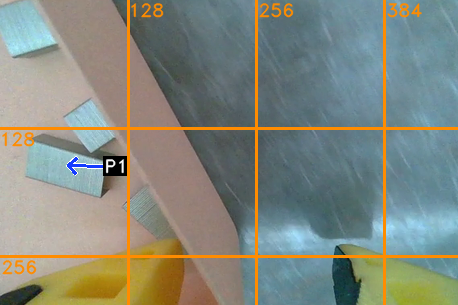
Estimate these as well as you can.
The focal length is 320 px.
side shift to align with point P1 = 5.1 centimeters left
